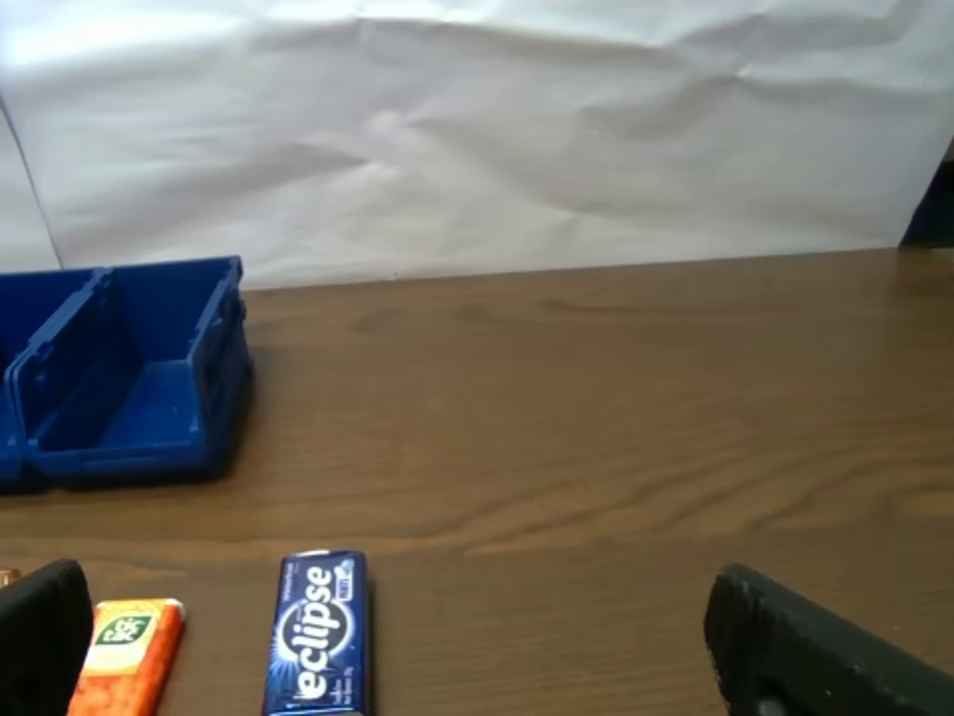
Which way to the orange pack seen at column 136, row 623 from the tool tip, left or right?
Left

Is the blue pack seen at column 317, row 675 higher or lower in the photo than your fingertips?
Lower

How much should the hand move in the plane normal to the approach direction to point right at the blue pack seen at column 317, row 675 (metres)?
0.035 metres left, 0.147 metres down

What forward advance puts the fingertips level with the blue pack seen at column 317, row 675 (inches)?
3.4 inches

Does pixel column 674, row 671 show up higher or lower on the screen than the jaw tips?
Lower

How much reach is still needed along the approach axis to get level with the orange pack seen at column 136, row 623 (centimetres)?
11.8 centimetres

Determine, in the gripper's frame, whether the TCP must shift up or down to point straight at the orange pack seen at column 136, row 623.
Down

